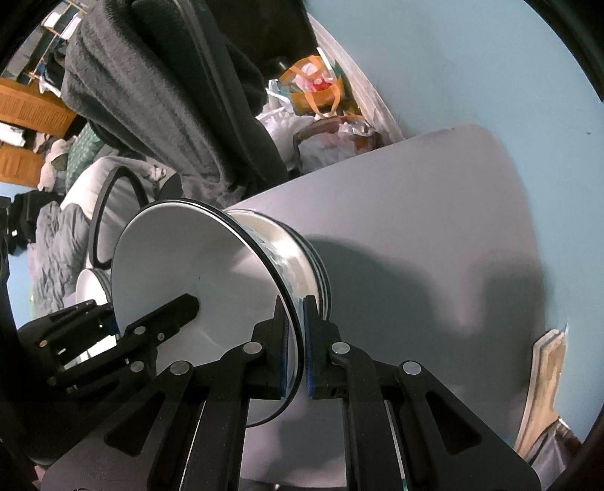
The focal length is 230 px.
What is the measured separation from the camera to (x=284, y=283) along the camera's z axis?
0.295ft

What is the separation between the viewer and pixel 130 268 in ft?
0.371

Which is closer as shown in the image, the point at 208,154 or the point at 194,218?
the point at 194,218

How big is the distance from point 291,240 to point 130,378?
11.4cm

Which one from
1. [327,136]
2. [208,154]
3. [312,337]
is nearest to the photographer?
[312,337]

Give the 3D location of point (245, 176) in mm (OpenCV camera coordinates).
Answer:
(-89, -128, 417)

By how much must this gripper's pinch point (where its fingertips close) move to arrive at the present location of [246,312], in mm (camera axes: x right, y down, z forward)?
(-31, 6, 13)

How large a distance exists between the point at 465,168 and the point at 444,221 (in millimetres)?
57

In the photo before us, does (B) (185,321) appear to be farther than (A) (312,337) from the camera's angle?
Yes

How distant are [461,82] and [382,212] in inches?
7.28

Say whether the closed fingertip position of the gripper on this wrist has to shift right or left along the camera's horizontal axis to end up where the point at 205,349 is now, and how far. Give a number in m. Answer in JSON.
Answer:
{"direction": "left", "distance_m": 0.061}

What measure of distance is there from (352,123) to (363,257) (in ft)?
1.879

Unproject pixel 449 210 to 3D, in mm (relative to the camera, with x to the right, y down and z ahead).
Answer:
(132, -30, 164)

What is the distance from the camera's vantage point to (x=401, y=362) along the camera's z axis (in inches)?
6.73

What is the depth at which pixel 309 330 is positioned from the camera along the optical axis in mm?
92

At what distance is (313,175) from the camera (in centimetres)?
20.3

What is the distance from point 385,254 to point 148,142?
43.2 cm

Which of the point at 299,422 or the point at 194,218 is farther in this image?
the point at 299,422

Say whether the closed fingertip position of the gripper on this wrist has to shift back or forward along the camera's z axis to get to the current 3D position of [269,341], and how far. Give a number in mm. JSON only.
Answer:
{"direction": "back", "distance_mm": 44}

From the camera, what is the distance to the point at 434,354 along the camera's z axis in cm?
16.2

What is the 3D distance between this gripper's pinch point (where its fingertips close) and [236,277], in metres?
0.042

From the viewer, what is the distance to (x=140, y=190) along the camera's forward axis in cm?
52.8

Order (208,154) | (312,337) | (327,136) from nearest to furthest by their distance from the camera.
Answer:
(312,337) → (208,154) → (327,136)

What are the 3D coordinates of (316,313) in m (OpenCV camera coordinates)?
(0.011, 0.031, 0.103)

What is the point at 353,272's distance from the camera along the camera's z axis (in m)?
0.189

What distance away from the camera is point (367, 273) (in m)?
0.185

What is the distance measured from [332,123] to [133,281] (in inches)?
25.93
